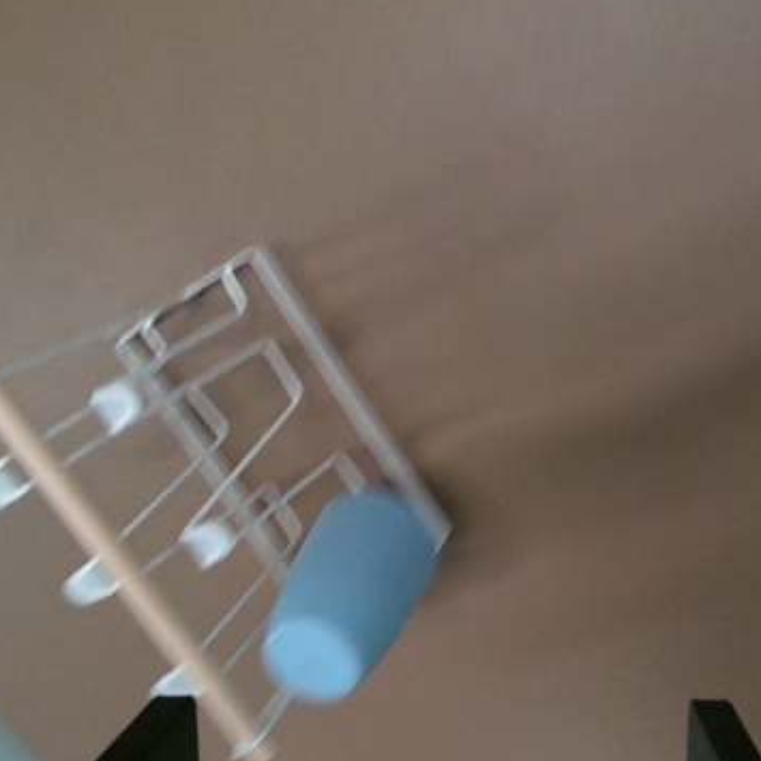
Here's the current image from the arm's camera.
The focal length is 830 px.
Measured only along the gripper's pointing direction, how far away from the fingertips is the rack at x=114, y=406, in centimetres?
Looks like 23.3 cm.
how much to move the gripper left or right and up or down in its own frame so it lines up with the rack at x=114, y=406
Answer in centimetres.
Move the gripper 17.3 cm to the left and 3.9 cm up.
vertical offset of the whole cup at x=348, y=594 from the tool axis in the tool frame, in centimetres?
Move the gripper 6.9 cm down.
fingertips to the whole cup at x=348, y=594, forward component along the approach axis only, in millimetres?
282 mm in the pointing direction.
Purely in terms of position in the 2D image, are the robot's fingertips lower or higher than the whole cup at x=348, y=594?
In the 2D image, the robot's fingertips appear lower than the whole cup at x=348, y=594.
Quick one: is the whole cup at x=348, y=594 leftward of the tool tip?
Yes.
